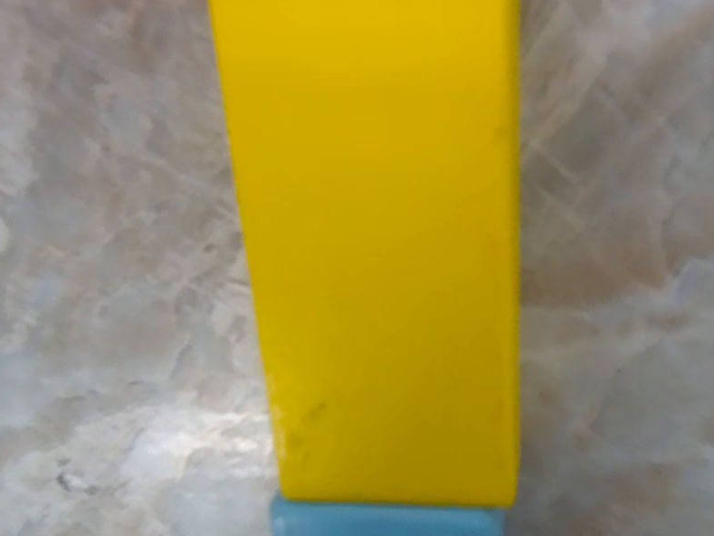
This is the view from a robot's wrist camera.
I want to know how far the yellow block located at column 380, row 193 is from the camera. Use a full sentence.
Relative to the camera, the yellow block located at column 380, row 193 sits at a depth of 6.5 centimetres.
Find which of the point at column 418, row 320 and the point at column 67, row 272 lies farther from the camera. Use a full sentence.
Between the point at column 67, row 272 and the point at column 418, row 320, the one that lies farther from the camera is the point at column 67, row 272.
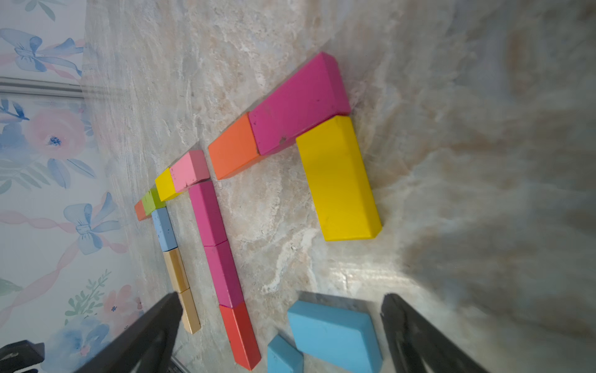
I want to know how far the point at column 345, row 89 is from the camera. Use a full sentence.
Relative to the camera, the point at column 345, row 89 sits at a depth of 11.1 centimetres.
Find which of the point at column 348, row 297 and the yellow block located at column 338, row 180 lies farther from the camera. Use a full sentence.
Between the yellow block located at column 338, row 180 and the point at column 348, row 297, the one that lies farther from the camera is the point at column 348, row 297.
